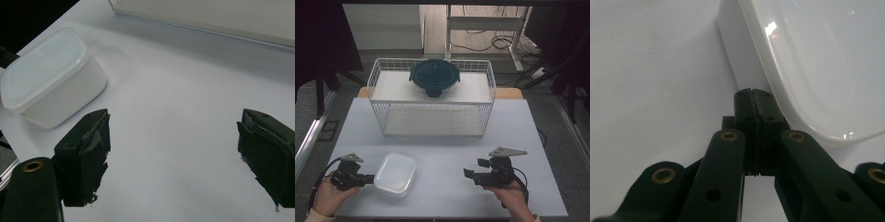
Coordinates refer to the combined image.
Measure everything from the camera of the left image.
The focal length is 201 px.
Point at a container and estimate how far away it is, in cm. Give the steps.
Pixel: (50, 77)
Edges: (11, 111), (90, 52)
Span in pixels = sqrt((90 - 11)^2 + (111 - 52)^2) = 99 px
Actual span: about 11.2 cm
Depth = focal length * actual span / span in pixels = 201 * 11.2 / 99 = 22.7 cm
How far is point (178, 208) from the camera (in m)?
0.176
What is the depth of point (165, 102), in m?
0.245
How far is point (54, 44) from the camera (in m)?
0.273
